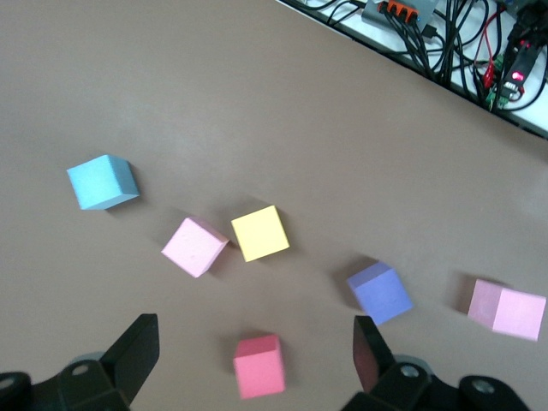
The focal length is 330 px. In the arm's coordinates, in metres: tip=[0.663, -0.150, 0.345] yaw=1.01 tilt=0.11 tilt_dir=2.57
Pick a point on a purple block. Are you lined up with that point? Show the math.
Purple block: pixel (379, 291)
Spot straight below the gripper: (270, 253)
Offset right in the image ~ 0.149 m
Offset up in the image ~ -0.048 m
Image right, in the arm's axes = (cos(yaw), sin(yaw)) = (cos(1.01), sin(1.01)) = (0.532, 0.847)
Image up, in the arm's axes = (-sin(yaw), cos(yaw)) = (-0.847, 0.532)
Move = offset right * image right + offset up * image up = 0.149 * (0.532, 0.847) + (-0.048) * (-0.847, 0.532) = (0.120, 0.101) m
Target = tip + move = (0.663, -0.150) + (0.120, 0.101) = (0.783, -0.049) m
Length of the move = sqrt(0.120**2 + 0.101**2) = 0.157 m
Lined up (within 0.02 m)? 0.157 >= 0.02, so no
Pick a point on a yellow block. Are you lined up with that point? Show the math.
Yellow block: pixel (259, 231)
Spot straight below the gripper: (270, 253)
Offset right in the image ~ -0.013 m
Offset up in the image ~ 0.037 m
Image right, in the arm's axes = (cos(yaw), sin(yaw)) = (cos(1.01), sin(1.01)) = (0.532, 0.847)
Image up, in the arm's axes = (-sin(yaw), cos(yaw)) = (-0.847, 0.532)
Move = offset right * image right + offset up * image up = -0.013 * (0.532, 0.847) + 0.037 * (-0.847, 0.532) = (-0.038, 0.009) m
Target = tip + move = (0.663, -0.150) + (-0.038, 0.009) = (0.625, -0.141) m
Length of the move = sqrt((-0.038)**2 + 0.009**2) = 0.039 m
Lined up (within 0.02 m)? 0.039 >= 0.02, so no
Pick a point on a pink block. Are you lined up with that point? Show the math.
Pink block: pixel (194, 246)
Spot straight below the gripper: (270, 253)
Offset right in the image ~ -0.102 m
Offset up in the image ~ 0.019 m
Image right, in the arm's axes = (cos(yaw), sin(yaw)) = (cos(1.01), sin(1.01)) = (0.532, 0.847)
Image up, in the arm's axes = (-sin(yaw), cos(yaw)) = (-0.847, 0.532)
Move = offset right * image right + offset up * image up = -0.102 * (0.532, 0.847) + 0.019 * (-0.847, 0.532) = (-0.070, -0.076) m
Target = tip + move = (0.663, -0.150) + (-0.070, -0.076) = (0.593, -0.226) m
Length of the move = sqrt((-0.070)**2 + (-0.076)**2) = 0.103 m
Lined up (within 0.02 m)? 0.103 >= 0.02, so no
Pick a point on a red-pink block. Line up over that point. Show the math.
Red-pink block: pixel (258, 357)
Spot straight below the gripper: (270, 253)
Offset right in the image ~ -0.018 m
Offset up in the image ~ -0.137 m
Image right, in the arm's axes = (cos(yaw), sin(yaw)) = (cos(1.01), sin(1.01)) = (0.532, 0.847)
Image up, in the arm's axes = (-sin(yaw), cos(yaw)) = (-0.847, 0.532)
Move = offset right * image right + offset up * image up = -0.018 * (0.532, 0.847) + (-0.137) * (-0.847, 0.532) = (0.106, -0.088) m
Target = tip + move = (0.663, -0.150) + (0.106, -0.088) = (0.769, -0.238) m
Length of the move = sqrt(0.106**2 + (-0.088)**2) = 0.138 m
Lined up before moving (within 0.02 m)? 0.138 >= 0.02, so no
